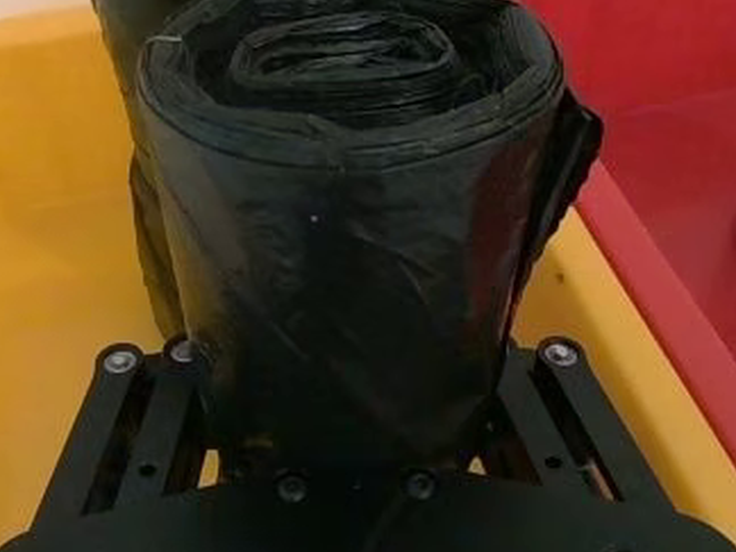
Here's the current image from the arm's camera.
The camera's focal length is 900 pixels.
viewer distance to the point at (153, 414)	0.14 metres
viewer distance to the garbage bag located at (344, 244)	0.10 metres
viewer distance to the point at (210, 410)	0.14 metres
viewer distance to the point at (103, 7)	0.17 metres
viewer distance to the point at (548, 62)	0.11 metres
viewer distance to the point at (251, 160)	0.09 metres
